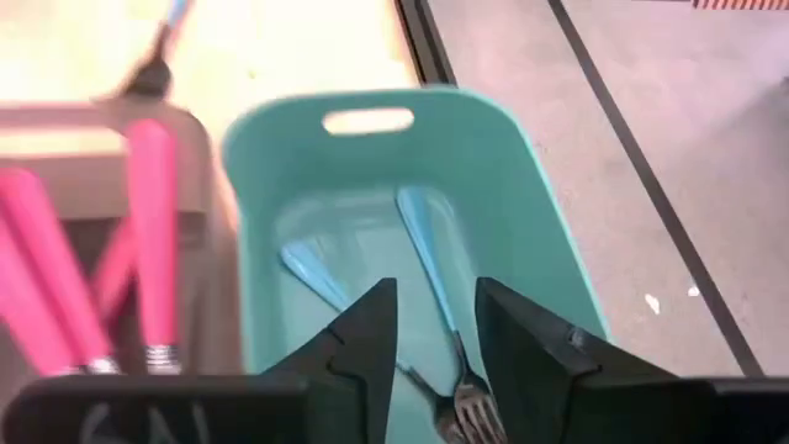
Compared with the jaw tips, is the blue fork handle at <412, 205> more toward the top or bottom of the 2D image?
Top
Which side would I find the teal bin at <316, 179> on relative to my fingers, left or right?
Left
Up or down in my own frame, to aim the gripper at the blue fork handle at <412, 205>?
Down
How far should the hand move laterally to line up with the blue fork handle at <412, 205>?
Left: 1 millimetre
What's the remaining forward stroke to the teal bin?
Around 124 millimetres
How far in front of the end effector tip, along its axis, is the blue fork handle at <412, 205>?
Around 138 millimetres
